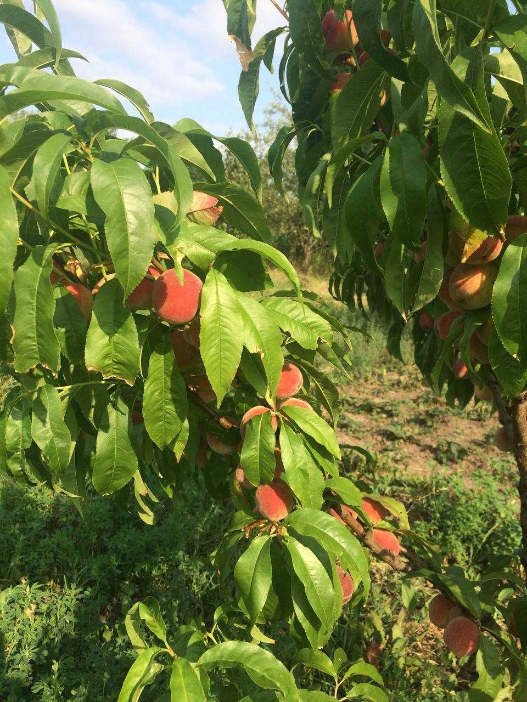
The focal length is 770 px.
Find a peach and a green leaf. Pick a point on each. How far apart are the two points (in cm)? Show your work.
Peach: pixel (177, 296), depth ~ 72.2 cm
Green leaf: pixel (474, 154), depth ~ 63.9 cm
Gap across the image ~ 28.1 cm
Depth gap = 72.2 - 63.9 = 8.3 cm
Distance = sqrt(gap across the image**2 + depth gap**2) = sqrt(28.1**2 + 8.3**2) = 29.3 cm
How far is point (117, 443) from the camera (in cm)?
80.9
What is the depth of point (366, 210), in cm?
74.1
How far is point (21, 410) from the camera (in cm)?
80.9
